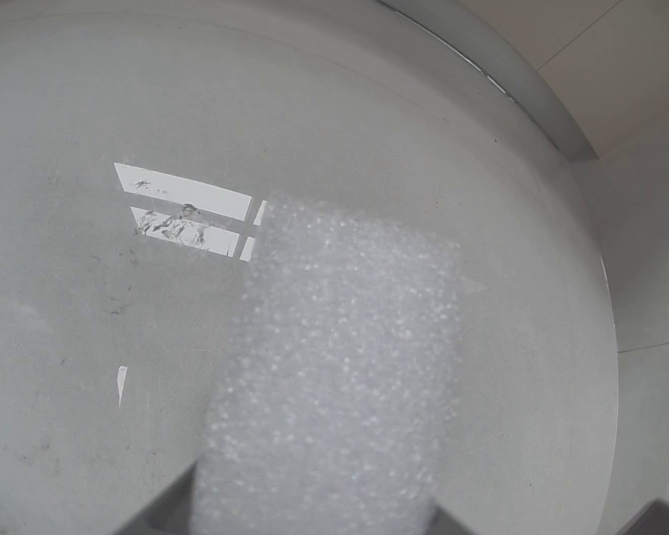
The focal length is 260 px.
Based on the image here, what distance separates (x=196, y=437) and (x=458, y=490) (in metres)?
0.194

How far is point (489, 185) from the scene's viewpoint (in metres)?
0.316

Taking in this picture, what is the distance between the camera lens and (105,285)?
103 mm

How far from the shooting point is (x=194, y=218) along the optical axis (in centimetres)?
13.6

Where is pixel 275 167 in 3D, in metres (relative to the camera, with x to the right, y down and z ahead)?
(-0.038, -0.069, 0.173)

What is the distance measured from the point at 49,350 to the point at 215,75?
23.0cm

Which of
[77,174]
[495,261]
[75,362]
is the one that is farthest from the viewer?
[495,261]

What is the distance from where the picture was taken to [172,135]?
14.7cm

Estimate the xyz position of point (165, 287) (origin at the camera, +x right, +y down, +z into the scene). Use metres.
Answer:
(-0.086, 0.008, 0.117)

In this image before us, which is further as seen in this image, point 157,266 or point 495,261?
point 495,261

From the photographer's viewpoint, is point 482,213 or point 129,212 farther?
point 482,213

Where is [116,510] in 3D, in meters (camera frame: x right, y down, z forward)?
(-0.099, 0.115, 0.065)

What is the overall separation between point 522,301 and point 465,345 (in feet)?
0.422

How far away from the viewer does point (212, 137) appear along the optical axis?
0.160 m

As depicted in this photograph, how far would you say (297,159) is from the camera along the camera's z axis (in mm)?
184

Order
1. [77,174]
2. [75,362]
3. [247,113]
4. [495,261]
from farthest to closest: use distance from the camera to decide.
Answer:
[495,261], [247,113], [77,174], [75,362]

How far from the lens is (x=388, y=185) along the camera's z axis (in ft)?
0.715

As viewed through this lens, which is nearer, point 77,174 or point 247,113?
point 77,174

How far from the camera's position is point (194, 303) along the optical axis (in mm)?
122

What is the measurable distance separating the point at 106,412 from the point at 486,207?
37.5cm

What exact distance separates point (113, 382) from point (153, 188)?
11.0 cm

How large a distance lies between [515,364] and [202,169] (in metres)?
0.313

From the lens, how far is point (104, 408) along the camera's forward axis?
8.3 cm
